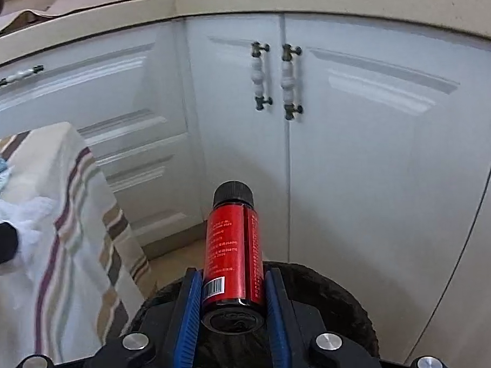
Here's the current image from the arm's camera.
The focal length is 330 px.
**To correct an aim that landed on the tissue when the small red bottle near x=234, y=251 was the target, which way in the image should it move, left or right?**
right

**Mirror the photo across its vertical centre line. From the tissue, which way is the small red bottle near x=234, y=251 now, right or left?**
left

**Suppose the tissue and the small red bottle near x=234, y=251 were aligned directly in front of the lens, one behind the other. Which would hide the other, the small red bottle near x=234, y=251 or the tissue?**
the small red bottle

